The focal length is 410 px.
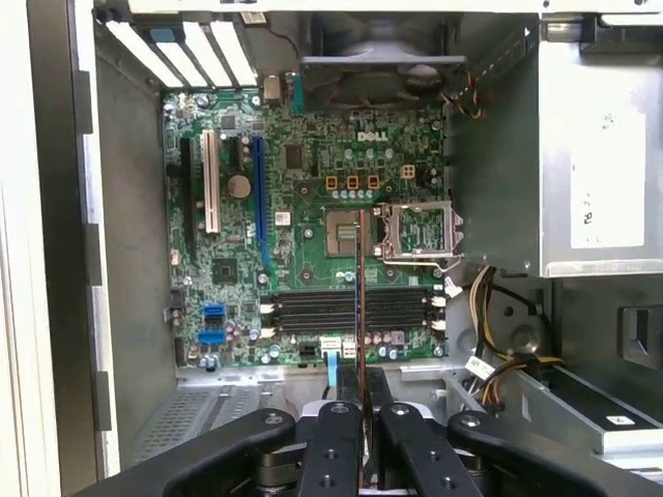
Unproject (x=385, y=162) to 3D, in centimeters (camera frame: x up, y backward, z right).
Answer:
(8.1, -36.1, 4.7)

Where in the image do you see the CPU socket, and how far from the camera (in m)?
(342, 231), 0.363 m

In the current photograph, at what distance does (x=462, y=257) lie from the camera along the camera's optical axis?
0.345 meters

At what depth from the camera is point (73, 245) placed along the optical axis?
20.4 cm

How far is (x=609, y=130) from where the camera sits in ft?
0.740

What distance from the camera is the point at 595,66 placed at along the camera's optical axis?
0.729ft

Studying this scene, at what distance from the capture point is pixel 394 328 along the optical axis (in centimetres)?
36.8

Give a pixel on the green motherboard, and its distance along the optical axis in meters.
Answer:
(312,217), 0.362 meters

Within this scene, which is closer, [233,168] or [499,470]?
[499,470]

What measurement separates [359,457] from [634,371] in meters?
0.263

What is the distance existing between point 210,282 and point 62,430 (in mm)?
170

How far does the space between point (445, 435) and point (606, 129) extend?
206mm

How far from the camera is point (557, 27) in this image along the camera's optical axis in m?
0.219

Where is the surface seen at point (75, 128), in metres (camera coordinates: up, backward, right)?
(0.062, -0.200, -0.127)

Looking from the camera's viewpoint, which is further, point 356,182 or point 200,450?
point 356,182

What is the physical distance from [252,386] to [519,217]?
0.266 m

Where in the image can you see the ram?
[359,300]

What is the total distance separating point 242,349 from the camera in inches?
14.45

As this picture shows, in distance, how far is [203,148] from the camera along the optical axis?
34.1 cm

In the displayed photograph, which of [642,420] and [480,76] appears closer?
[642,420]
